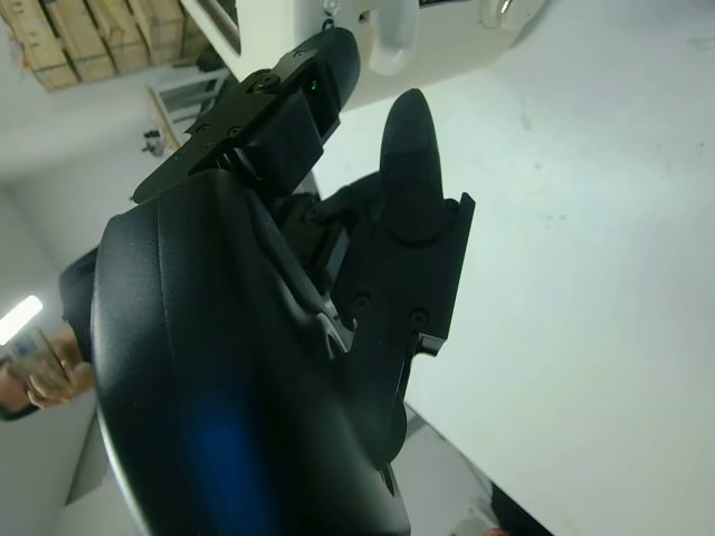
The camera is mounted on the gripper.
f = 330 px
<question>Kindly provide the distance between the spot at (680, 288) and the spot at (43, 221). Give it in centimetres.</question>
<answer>423.2</answer>
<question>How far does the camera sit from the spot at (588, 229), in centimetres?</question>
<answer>22.7</answer>
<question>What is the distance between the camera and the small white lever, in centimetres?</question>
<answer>12.9</answer>
